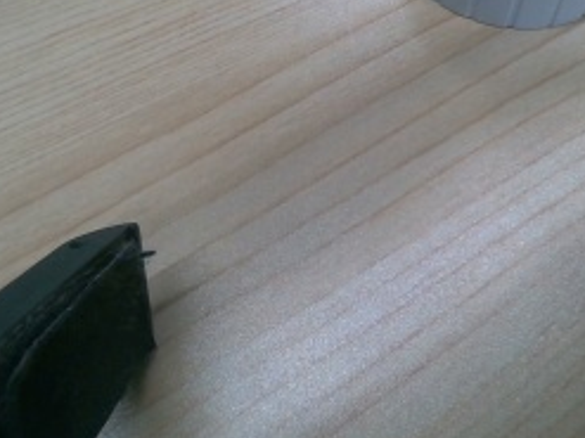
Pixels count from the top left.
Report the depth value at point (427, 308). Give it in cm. 9.5 cm
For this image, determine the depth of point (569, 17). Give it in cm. 12.1 cm
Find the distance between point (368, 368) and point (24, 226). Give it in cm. 7.6 cm
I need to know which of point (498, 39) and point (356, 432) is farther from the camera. Point (498, 39)
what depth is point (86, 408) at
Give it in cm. 7.1 cm
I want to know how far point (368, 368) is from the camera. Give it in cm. 9.1 cm
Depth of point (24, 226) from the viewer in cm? 11.1 cm
